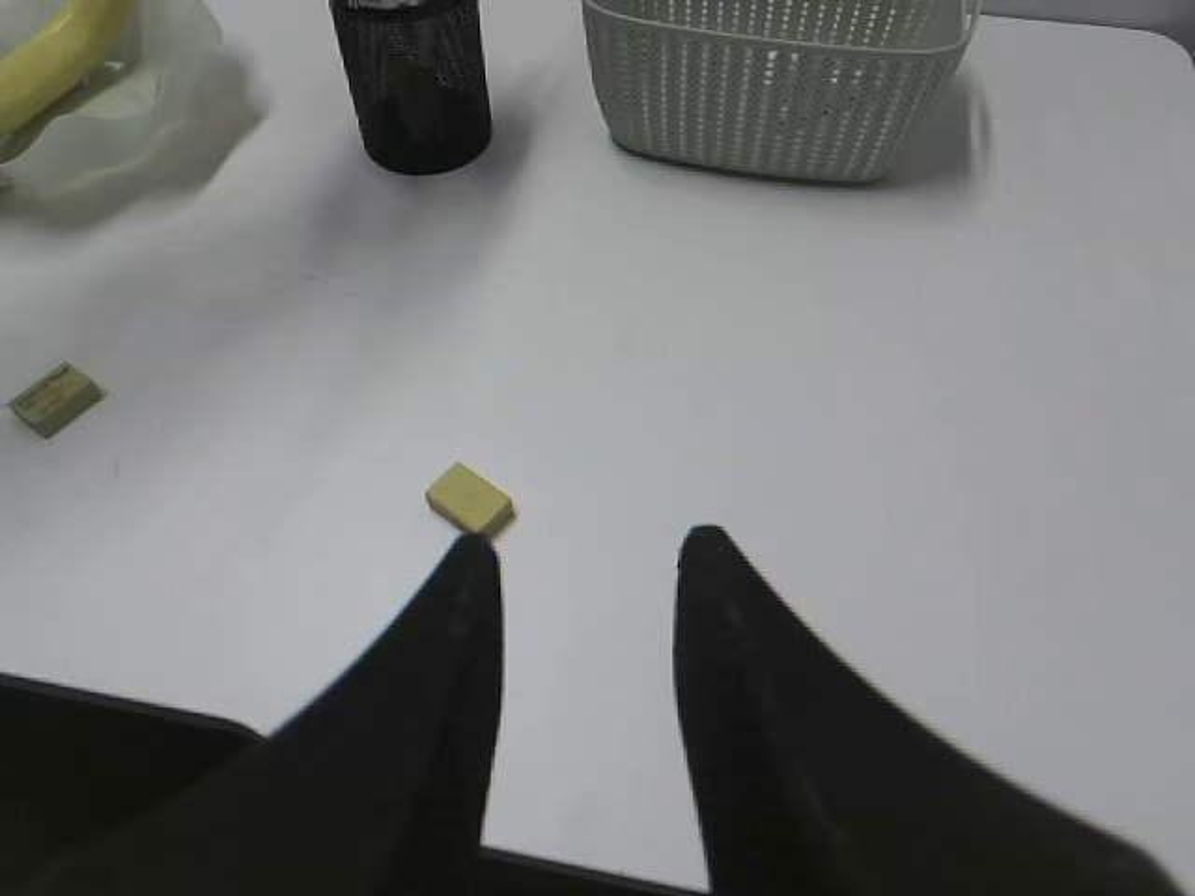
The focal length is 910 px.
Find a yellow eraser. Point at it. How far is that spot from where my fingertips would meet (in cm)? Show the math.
Where the fingertips would meet: pixel (592, 605), depth ≈ 12.1 cm
Yellow eraser: pixel (462, 495), depth ≈ 38.3 cm
Ahead = object depth - fingertip depth = 38.3 - 12.1 = 26.2 cm
Right of the fingertips ≈ -5.7 cm
Down from the fingertips ≈ 0.9 cm
Distance = √(ahead² + right² + down²) = √(26.2² + (-5.7)² + 0.9²) = 26.8 cm
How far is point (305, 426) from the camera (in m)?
0.419
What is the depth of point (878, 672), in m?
0.346
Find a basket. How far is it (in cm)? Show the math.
Pixel: (773, 88)
Opposite edges: (596, 90), (940, 90)
Size in pixels = 940 - 596 = 344 px
Physical size ≈ 18.2 cm
Distance from the camera = focal length · physical size / size in pixels = 910 · 18.2 / 344 = 48.1 cm
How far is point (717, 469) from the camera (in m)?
0.403
